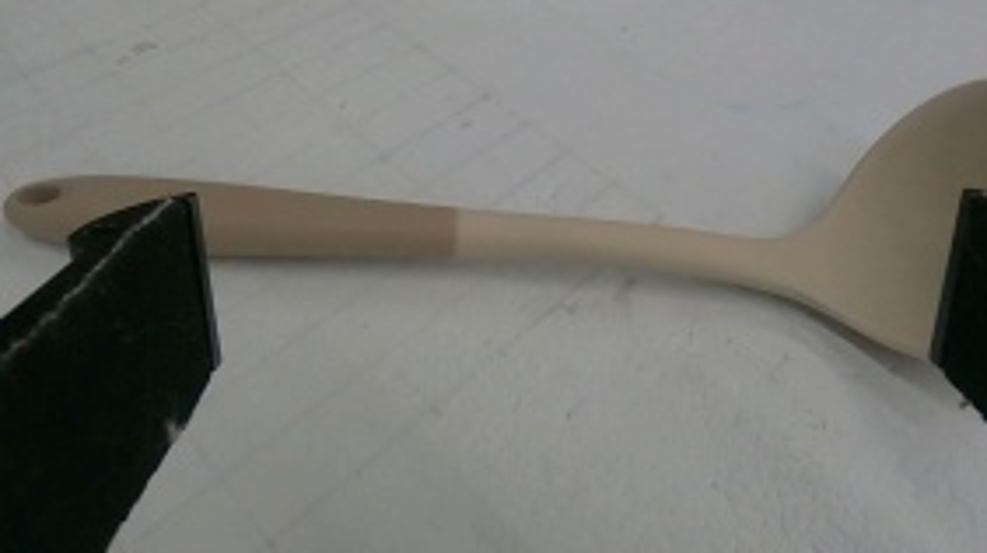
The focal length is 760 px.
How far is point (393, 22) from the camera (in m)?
0.303
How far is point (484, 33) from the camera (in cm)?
30.1
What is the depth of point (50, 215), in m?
0.211
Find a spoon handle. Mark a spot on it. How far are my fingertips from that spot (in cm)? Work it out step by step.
Where the fingertips would meet: pixel (549, 232), depth: about 11.2 cm
Spoon handle: pixel (260, 222), depth: about 21.0 cm
Forward = object depth - fingertip depth = 21.0 - 11.2 = 9.8 cm
Right of the fingertips: about -7.2 cm
Down from the fingertips: about 0.3 cm
Straight-line distance = sqrt(forward^2 + right^2 + down^2) = sqrt(9.8^2 + (-7.2)^2 + 0.3^2) = 12.2 cm
